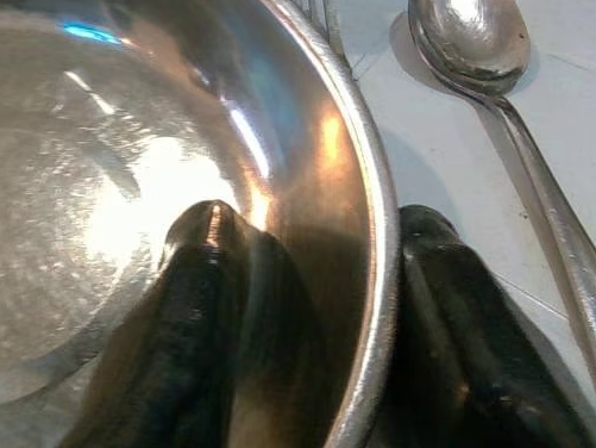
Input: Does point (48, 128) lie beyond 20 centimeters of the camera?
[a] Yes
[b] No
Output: b
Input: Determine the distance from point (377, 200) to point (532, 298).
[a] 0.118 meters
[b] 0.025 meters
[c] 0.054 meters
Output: c
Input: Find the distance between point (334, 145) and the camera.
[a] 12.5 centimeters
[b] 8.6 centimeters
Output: b
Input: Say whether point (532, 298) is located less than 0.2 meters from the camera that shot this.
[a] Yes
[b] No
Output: a
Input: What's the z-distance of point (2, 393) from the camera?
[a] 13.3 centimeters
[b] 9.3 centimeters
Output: b
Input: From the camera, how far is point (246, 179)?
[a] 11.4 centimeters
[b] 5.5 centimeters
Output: a
